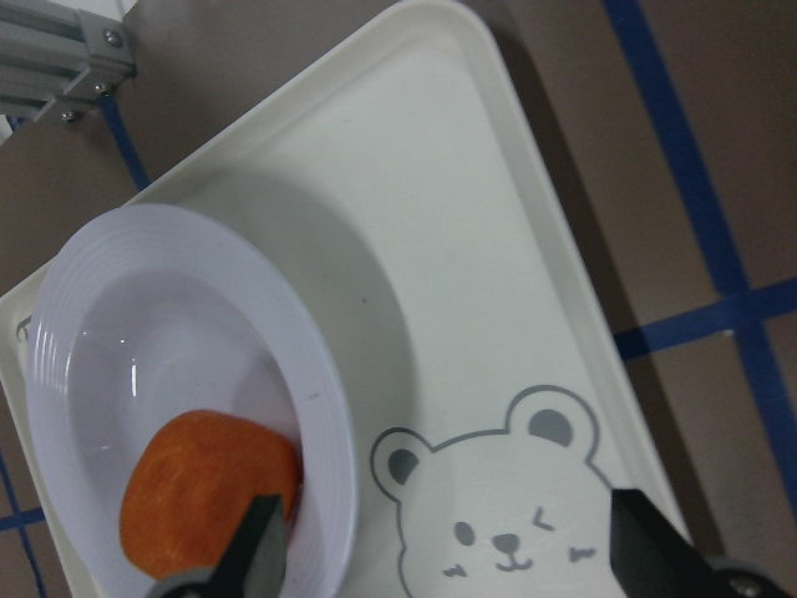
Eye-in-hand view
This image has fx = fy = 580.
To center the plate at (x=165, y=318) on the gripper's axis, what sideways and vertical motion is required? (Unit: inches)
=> It's 5.1 in to the left and 1.3 in up in the gripper's frame.
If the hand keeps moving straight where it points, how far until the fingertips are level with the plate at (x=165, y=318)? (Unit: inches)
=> 5.2 in.
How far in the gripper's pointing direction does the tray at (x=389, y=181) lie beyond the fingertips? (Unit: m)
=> 0.089 m in the pointing direction.
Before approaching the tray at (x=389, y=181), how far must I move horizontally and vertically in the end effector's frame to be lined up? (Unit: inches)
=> To line the gripper up with the tray at (x=389, y=181) in its own frame, it should move 0.7 in to the left and 3.8 in up.
